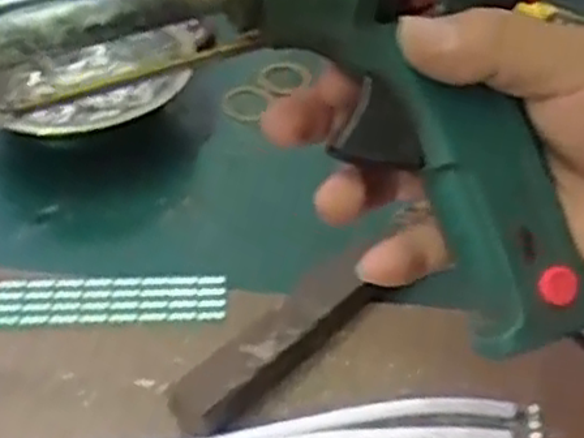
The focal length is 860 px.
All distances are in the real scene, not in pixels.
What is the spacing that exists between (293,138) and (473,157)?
5.8 centimetres

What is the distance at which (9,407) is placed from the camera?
1.157 ft

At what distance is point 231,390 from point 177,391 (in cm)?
2.1

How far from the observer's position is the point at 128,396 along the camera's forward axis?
0.353 metres

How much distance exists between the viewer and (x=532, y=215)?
10.12 inches

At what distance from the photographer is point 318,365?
1.195ft

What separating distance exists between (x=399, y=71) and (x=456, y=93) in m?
0.018

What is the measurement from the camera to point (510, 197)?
255 millimetres

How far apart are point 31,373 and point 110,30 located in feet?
0.594

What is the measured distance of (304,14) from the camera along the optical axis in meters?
0.244

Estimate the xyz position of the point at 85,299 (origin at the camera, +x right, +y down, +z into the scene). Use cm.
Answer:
(-9.3, 3.6, 38.7)

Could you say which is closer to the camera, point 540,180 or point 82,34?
point 82,34

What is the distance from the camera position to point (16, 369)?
14.28 inches

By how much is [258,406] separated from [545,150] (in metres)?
0.159

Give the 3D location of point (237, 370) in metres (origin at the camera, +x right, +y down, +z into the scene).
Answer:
(-0.022, 0.061, 0.344)

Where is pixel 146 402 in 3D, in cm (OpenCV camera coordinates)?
(-5.9, 7.4, 35.0)

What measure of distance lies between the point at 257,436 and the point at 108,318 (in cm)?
9.1

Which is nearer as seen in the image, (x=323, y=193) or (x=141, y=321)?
(x=323, y=193)

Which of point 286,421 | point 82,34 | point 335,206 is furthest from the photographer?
point 286,421

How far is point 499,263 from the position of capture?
25.8 cm

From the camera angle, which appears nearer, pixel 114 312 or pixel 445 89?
pixel 445 89

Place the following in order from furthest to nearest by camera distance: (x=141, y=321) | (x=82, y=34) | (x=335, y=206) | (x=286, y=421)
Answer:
(x=141, y=321), (x=286, y=421), (x=335, y=206), (x=82, y=34)

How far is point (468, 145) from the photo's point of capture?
252mm
